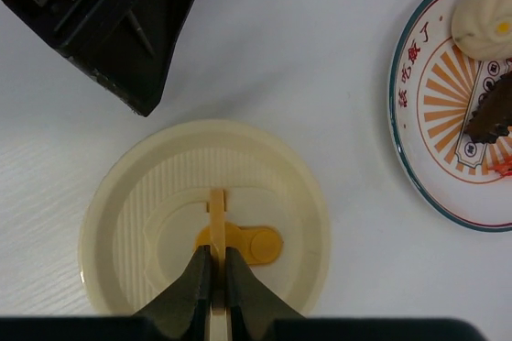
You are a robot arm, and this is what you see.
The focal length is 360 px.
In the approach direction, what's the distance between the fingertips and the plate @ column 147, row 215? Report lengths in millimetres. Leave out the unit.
19
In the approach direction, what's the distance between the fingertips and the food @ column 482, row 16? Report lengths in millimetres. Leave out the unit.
184
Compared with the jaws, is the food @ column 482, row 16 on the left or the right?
right
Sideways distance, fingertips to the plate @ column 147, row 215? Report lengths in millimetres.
left 32
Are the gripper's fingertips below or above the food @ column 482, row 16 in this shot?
below
